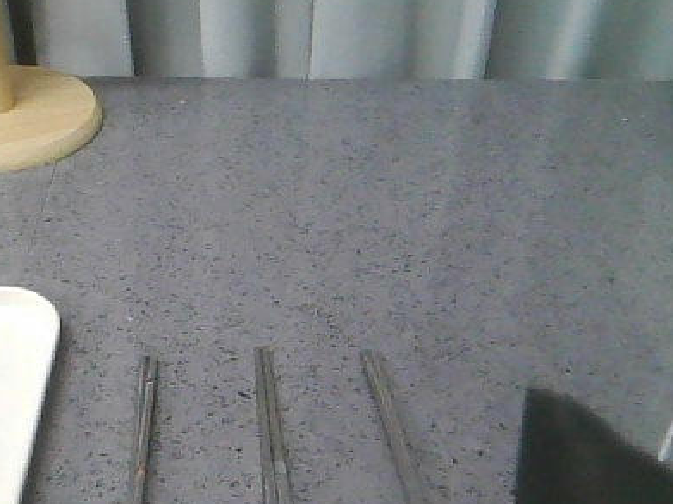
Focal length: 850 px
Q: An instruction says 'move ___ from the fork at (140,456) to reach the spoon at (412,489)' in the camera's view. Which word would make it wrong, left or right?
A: Left
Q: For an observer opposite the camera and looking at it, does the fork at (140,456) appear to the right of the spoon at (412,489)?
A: Yes
